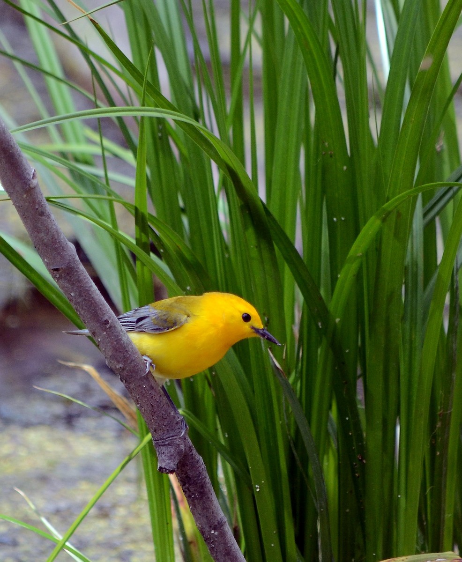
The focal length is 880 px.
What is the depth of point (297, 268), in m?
0.506
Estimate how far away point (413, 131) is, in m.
0.474
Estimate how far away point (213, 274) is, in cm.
56.0
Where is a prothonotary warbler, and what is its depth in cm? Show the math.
Location: (190, 331)
Edges: (70, 333), (259, 321)
Apparent size = √((259 - 70)² + (333 - 321)²) = 189 px
Real size ≈ 11.3 cm
Depth = focal length × real size / apparent size = 880 × 11.3 / 189 = 52.6 cm
